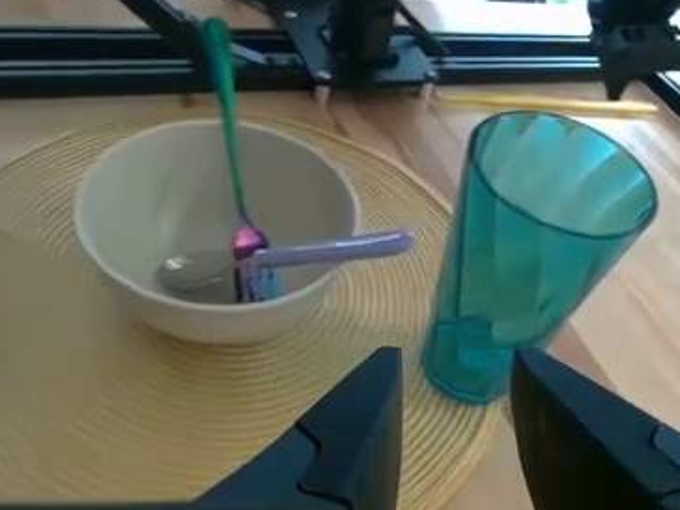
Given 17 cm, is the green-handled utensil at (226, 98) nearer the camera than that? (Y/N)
N.
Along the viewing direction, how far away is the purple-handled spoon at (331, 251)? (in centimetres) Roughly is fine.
32 cm.
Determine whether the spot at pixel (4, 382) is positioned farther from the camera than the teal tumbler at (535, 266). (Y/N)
Y.
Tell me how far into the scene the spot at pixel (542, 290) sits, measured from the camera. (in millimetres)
266 mm.
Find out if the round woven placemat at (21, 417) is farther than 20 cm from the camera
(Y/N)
Y.
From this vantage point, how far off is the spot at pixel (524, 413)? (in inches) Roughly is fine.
4 in.
